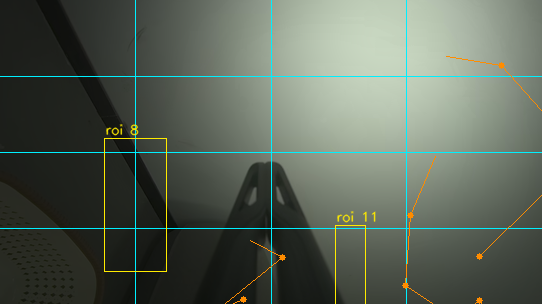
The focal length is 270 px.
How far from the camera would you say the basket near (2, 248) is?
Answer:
Approx. 14 inches
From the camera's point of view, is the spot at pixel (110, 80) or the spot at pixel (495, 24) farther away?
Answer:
The spot at pixel (110, 80)
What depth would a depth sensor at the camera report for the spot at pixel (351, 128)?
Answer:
Approx. 23 inches
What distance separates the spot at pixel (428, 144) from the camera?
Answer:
Approx. 22 inches
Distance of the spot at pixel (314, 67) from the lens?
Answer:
Approx. 20 inches
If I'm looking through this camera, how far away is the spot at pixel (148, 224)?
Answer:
Approx. 30 inches
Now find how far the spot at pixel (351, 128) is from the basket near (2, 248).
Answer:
Approx. 24 inches
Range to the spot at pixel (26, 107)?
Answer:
Approx. 17 inches
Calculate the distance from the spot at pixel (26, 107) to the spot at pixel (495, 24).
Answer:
Approx. 32 inches
